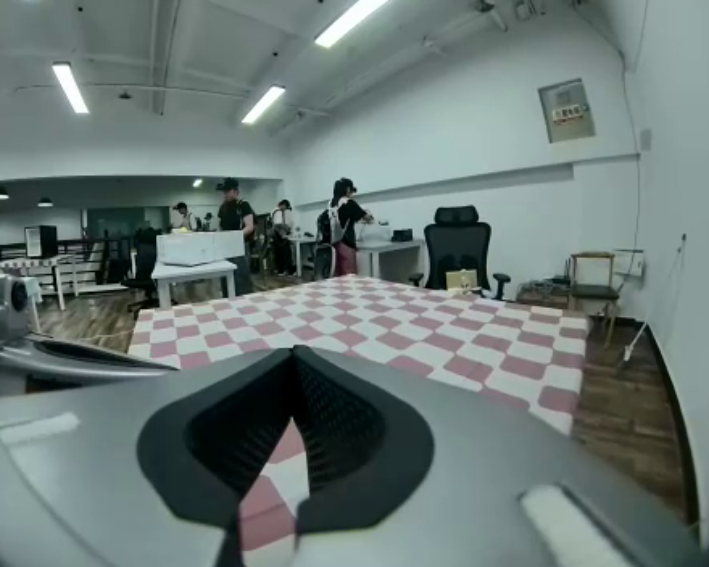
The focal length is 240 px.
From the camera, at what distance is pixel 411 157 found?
9.484ft

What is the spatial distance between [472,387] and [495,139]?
8.870 ft

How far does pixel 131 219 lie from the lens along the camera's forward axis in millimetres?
3630

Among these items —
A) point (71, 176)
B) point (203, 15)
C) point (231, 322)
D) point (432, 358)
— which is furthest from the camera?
point (71, 176)

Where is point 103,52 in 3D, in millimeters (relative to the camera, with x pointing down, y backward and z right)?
(-2892, -1154, -3103)

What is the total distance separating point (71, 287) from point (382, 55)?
6427 millimetres

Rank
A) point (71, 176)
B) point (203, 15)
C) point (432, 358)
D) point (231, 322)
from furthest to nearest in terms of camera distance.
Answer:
point (71, 176), point (203, 15), point (231, 322), point (432, 358)

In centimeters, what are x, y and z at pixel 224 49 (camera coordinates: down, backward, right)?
(-296.2, -190.7, -151.8)

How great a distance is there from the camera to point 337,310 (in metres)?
0.799

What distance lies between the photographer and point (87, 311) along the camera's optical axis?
214.7cm

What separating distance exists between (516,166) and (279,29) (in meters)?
3.067

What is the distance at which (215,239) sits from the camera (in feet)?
5.687

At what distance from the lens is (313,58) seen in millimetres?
2342

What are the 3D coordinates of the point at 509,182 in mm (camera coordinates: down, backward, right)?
(-938, -2249, 1632)

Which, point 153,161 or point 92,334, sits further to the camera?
point 153,161

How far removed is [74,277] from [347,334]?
17.051ft

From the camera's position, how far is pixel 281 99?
321.8 centimetres

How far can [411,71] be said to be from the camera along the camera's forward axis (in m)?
2.464

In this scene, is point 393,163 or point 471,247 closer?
point 471,247

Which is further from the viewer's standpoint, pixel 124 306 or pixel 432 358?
pixel 124 306

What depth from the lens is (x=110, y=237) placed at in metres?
3.104

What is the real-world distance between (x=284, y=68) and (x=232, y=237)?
241.6cm

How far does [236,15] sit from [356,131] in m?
2.348
